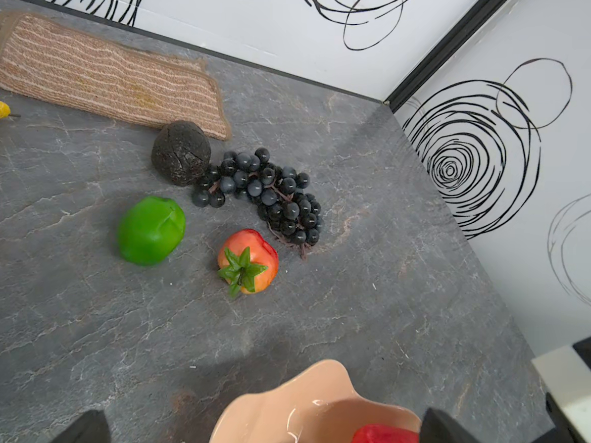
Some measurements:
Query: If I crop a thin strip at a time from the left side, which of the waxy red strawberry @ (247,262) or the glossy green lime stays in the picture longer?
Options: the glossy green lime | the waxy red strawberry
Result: the waxy red strawberry
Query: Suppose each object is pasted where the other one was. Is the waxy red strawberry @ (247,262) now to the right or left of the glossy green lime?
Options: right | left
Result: left
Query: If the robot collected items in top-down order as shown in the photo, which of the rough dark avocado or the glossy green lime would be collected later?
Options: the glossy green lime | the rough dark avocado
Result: the glossy green lime
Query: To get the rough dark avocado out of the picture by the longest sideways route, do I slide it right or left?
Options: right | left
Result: right
